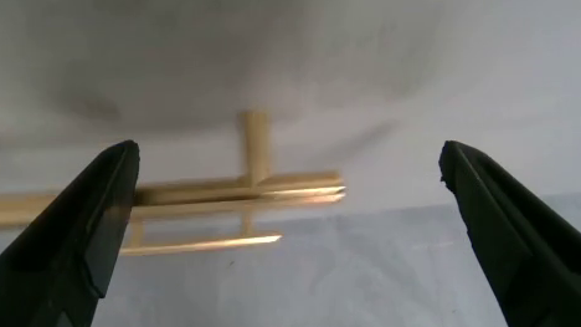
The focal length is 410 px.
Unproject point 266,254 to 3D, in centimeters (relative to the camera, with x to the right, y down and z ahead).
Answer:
(-3.4, 12.5, 56.3)

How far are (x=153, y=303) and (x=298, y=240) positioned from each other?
0.21 meters

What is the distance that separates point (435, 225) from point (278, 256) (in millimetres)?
230

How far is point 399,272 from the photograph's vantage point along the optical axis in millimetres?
584

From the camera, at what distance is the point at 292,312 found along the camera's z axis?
55.3 centimetres

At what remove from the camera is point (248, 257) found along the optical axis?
0.56 meters

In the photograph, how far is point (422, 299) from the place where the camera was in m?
0.58

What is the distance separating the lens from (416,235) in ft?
1.96

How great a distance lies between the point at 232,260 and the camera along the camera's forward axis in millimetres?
556

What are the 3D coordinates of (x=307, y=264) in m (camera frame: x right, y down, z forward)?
(0.022, 0.139, 0.568)

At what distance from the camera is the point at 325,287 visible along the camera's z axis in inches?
22.28

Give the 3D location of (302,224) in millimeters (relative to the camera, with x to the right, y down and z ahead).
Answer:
(16, 85, 577)

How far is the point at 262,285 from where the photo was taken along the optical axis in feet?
1.82

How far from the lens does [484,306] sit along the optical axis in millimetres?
590
